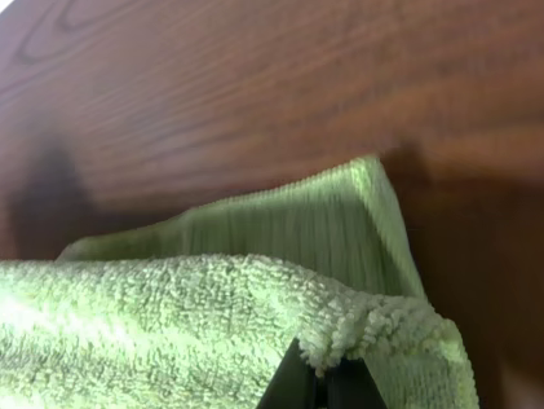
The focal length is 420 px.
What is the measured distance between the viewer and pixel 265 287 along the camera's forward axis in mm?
145

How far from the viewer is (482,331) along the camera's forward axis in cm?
12.4

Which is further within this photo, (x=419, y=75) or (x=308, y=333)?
(x=419, y=75)

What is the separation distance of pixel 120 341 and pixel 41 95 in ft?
1.017

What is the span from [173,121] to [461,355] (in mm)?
206

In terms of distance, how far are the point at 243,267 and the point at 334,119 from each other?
7.5 centimetres

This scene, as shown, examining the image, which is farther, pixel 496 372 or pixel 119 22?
pixel 119 22

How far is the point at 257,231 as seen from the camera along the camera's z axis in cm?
19.3

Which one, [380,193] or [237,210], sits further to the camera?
[237,210]

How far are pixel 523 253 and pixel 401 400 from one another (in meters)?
0.059

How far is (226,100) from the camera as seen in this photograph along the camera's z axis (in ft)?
0.762

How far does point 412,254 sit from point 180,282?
0.295ft

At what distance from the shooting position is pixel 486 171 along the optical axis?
0.443 ft

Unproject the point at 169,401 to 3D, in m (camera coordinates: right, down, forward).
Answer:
(-0.039, 0.076, 0.164)

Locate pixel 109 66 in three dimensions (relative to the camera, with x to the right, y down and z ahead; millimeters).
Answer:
(-122, -104, 334)

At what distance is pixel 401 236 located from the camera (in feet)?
0.477

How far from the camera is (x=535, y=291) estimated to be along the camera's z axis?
0.117 meters

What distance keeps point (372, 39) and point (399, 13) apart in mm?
15

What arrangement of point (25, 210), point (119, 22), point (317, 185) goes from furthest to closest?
point (25, 210) > point (119, 22) > point (317, 185)

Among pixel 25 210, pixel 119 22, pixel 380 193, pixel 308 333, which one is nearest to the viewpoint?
pixel 308 333

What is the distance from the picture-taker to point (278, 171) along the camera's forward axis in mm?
196

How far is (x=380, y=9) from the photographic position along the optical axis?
0.180 m

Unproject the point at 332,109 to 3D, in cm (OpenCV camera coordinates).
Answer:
(2.7, -4.2, 18.4)
